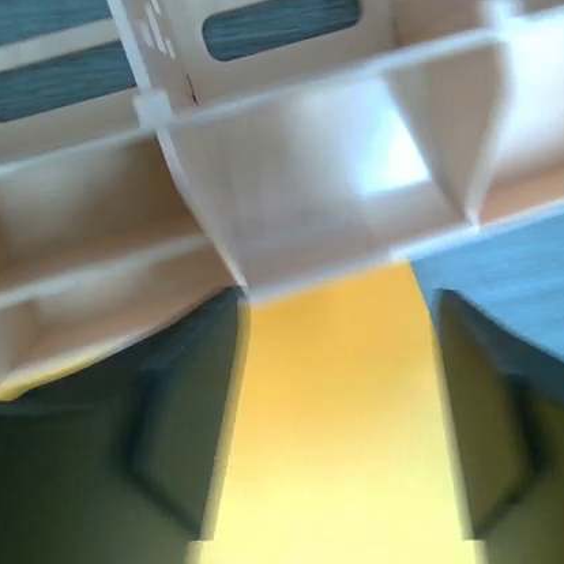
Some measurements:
[request] Looking at the image, does the peach file rack seen at (485, 101) sit to the right of the end effector? Answer in JSON.
[reply] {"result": true}
[request] Is the peach file rack seen at (485, 101) beyond where the jaws end up after a 0.02 m advance along their pointing direction? Answer in JSON.
[reply] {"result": true}
